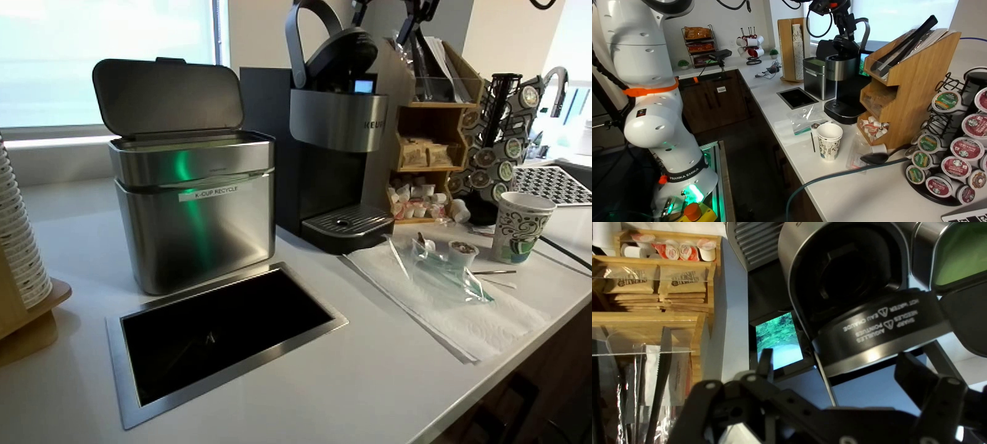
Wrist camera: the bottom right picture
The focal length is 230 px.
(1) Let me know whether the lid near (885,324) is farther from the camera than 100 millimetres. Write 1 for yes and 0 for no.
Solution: 1
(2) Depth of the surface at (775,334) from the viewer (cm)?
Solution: 30.4 centimetres
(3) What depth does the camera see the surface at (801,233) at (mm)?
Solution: 211 millimetres
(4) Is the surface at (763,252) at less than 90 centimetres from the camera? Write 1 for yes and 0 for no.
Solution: 1
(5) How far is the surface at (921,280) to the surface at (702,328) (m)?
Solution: 0.330 metres
